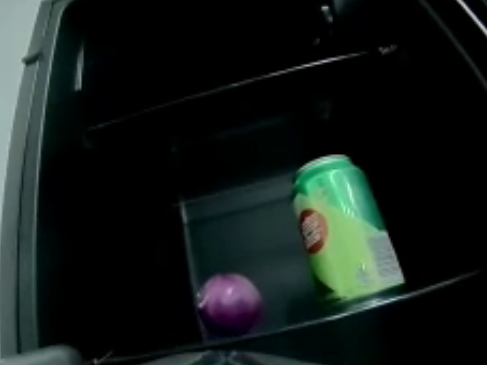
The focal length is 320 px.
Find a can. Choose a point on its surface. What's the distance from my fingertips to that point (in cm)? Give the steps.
Where the fingertips would meet: at (207, 346), depth: about 10.7 cm
Can: at (355, 263), depth: about 21.2 cm
Forward = object depth - fingertip depth = 21.2 - 10.7 = 10.5 cm
Right of the fingertips: about 9.5 cm
Down from the fingertips: about -0.6 cm
Total distance = sqrt(forward^2 + right^2 + down^2) = sqrt(10.5^2 + 9.5^2 + (-0.6)^2) = 14.2 cm
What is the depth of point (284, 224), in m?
0.480
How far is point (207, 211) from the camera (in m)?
0.511
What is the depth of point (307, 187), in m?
0.248
